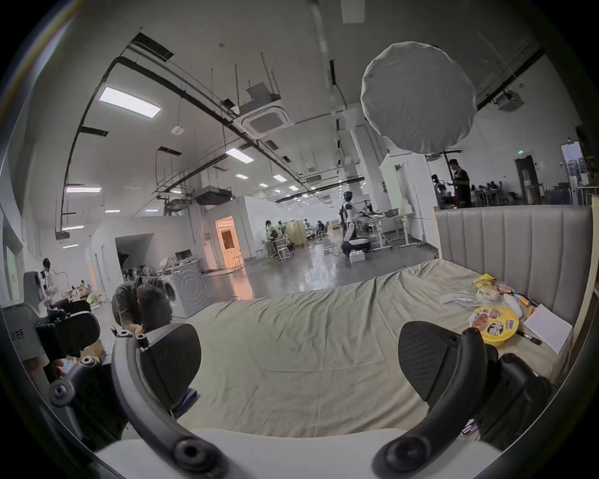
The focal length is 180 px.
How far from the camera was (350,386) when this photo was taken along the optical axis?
0.373m

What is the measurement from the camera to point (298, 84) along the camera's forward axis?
12.936ft

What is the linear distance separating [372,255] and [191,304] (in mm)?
3656

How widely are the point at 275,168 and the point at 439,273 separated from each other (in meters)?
7.743

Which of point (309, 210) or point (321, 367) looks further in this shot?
point (309, 210)

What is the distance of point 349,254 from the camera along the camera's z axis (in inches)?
145.09

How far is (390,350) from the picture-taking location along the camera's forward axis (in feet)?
1.507

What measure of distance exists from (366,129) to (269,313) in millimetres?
6792

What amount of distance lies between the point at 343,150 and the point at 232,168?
5046mm

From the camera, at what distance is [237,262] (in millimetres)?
7507

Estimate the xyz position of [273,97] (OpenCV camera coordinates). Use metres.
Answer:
(-0.500, -2.678, 2.621)

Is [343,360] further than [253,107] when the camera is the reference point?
No

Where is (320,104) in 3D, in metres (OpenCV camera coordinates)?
(0.729, -4.777, 5.078)

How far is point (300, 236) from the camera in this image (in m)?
7.465

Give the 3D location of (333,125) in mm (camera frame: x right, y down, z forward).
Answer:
(1428, -4801, 6372)

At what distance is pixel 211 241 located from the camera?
25.077 feet

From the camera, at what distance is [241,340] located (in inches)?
29.80

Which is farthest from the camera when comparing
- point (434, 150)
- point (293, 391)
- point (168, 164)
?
point (168, 164)

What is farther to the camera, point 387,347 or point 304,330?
point 304,330

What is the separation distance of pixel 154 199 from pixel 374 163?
8.995 metres

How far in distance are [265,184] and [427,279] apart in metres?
7.931

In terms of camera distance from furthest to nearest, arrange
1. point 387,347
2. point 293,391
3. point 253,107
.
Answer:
point 253,107, point 387,347, point 293,391

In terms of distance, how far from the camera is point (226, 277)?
545.9 centimetres
